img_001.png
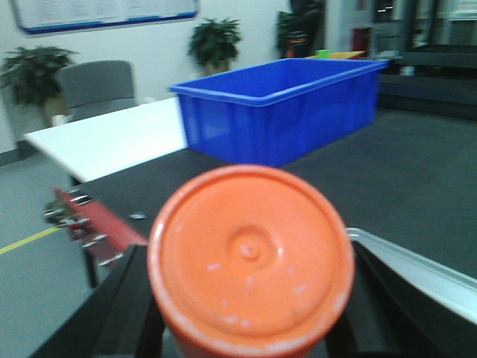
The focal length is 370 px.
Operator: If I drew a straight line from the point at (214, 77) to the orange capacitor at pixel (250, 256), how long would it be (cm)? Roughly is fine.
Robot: roughly 90cm
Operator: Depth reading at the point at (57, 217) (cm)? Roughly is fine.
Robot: Roughly 73cm.
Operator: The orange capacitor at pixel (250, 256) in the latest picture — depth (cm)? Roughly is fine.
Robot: Around 9cm.
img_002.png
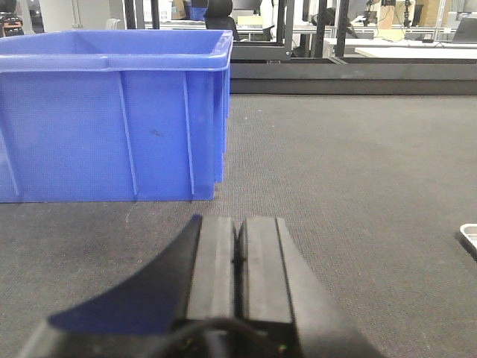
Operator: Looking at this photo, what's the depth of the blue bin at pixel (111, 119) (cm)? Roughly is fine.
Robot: About 39cm from the camera.
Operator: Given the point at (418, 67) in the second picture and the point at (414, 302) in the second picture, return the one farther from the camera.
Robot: The point at (418, 67) in the second picture is further.
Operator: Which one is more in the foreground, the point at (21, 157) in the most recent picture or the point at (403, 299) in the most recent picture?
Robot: The point at (403, 299) in the most recent picture is closer.
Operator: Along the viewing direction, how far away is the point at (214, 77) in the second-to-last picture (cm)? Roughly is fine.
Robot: It's roughly 96cm from the lens.
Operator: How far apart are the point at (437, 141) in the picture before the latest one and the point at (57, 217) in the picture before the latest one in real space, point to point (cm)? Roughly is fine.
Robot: The distance is about 86cm.
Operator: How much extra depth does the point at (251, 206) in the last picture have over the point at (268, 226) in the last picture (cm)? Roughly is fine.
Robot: About 32cm.
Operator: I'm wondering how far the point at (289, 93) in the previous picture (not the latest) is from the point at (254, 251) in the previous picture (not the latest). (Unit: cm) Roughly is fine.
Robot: Looks like 70cm.
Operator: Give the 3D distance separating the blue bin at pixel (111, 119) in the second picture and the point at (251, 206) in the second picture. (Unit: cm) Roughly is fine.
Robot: ~18cm
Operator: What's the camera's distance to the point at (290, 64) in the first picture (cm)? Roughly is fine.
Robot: Estimated at 120cm.
